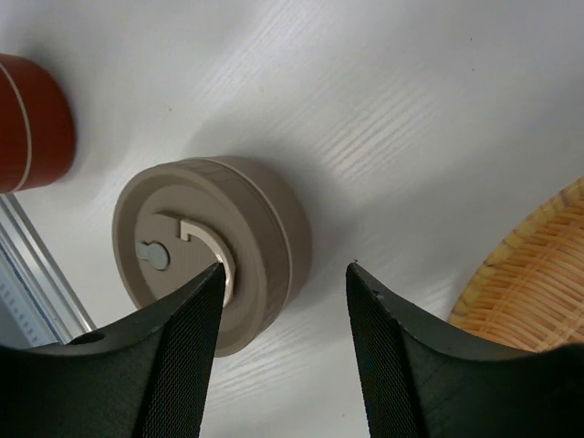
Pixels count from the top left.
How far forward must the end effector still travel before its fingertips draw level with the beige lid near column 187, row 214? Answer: approximately 4.9 cm
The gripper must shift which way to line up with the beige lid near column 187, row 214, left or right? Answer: left
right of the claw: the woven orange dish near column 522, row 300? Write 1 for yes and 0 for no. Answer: 1
